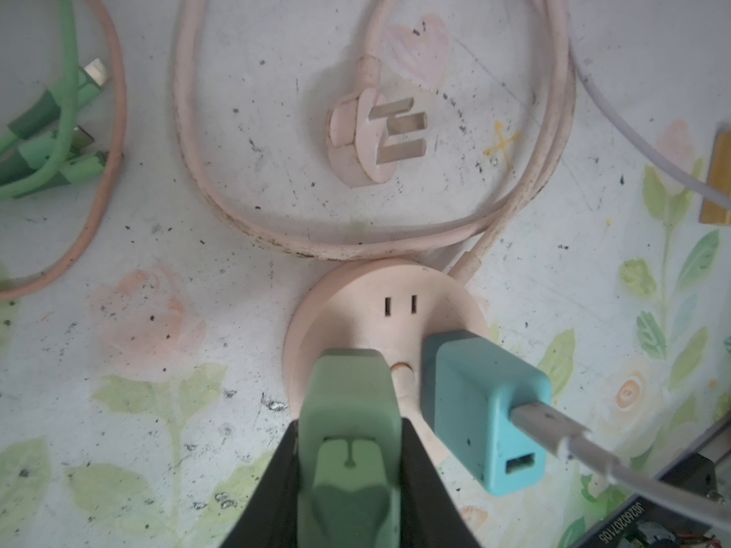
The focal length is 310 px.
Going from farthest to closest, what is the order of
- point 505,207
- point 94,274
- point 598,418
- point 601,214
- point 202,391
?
point 598,418
point 601,214
point 505,207
point 202,391
point 94,274

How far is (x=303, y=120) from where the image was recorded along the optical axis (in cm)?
13.8

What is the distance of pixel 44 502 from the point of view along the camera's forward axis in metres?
0.130

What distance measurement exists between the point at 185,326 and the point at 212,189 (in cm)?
6.0

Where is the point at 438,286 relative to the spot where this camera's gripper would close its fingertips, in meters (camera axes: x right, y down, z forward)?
(0.038, -0.043, 0.045)

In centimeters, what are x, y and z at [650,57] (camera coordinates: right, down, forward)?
(17.9, -12.8, 19.9)

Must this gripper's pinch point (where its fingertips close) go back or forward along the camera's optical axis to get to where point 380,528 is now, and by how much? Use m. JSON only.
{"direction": "back", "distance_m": 0.026}

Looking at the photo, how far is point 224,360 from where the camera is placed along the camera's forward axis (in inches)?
5.70

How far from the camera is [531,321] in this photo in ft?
0.662

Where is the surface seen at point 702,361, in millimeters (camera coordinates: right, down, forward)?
(272, 66, 267)

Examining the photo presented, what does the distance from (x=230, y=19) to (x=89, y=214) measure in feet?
0.309

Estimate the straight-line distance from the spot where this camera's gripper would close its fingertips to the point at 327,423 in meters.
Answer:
0.025

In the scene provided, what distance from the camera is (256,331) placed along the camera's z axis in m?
0.147

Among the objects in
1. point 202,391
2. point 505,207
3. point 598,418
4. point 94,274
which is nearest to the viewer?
point 94,274

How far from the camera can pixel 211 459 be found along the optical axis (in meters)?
0.150

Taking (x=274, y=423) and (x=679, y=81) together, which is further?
(x=679, y=81)

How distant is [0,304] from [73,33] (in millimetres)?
100

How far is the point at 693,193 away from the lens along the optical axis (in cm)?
23.2

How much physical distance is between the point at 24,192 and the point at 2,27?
5.6 cm

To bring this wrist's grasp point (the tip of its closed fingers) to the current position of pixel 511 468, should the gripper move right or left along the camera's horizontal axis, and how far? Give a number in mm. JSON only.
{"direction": "right", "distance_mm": 56}

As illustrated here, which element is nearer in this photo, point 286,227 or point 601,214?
point 286,227

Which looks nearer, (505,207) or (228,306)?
(228,306)

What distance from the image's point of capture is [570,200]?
0.197 meters

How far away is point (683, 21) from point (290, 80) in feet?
0.845

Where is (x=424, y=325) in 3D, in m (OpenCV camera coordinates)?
(0.026, 0.022, 0.142)

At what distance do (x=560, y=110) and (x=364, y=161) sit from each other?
11.8cm

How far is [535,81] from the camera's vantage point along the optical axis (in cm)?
17.5
